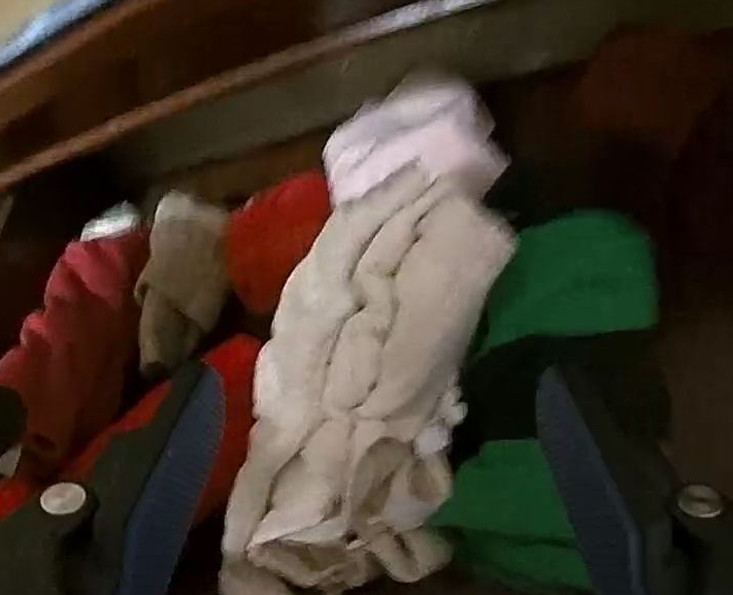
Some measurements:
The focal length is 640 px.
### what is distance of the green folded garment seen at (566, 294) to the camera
Maybe 17.7 centimetres.

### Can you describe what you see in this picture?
I see rolled and folded clothes in cream, red, brown, green and other colours inside what looks like a wooden drawer, with my two gripper fingers open in front of them.

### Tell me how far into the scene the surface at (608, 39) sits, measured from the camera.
Around 21.7 centimetres.

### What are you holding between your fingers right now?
Nothing, as far as I can see

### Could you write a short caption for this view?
An open gripper reaches over colourful folded clothes in a drawer.

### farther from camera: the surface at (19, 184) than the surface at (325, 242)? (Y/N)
Y

